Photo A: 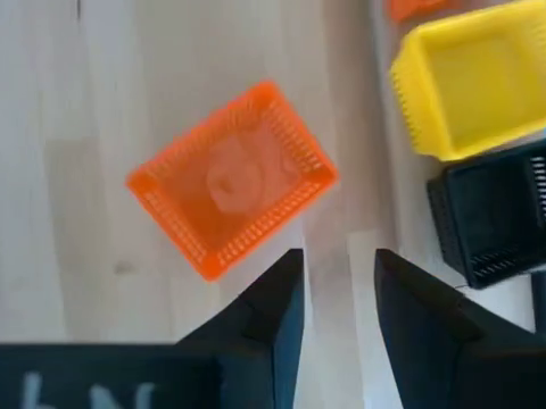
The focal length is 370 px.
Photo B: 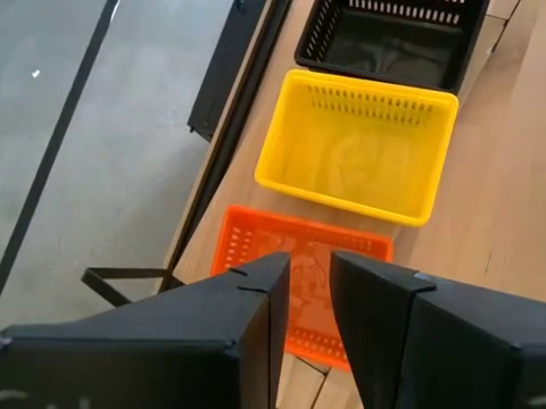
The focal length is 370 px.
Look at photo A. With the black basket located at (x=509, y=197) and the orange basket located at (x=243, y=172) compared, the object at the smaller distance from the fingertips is the orange basket.
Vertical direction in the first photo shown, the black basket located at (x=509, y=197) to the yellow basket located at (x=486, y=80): up.
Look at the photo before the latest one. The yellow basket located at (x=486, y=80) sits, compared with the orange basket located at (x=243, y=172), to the right in the photo.
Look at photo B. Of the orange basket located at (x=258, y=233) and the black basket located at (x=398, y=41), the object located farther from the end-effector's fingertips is the black basket.
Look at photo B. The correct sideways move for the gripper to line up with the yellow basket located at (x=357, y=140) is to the right.
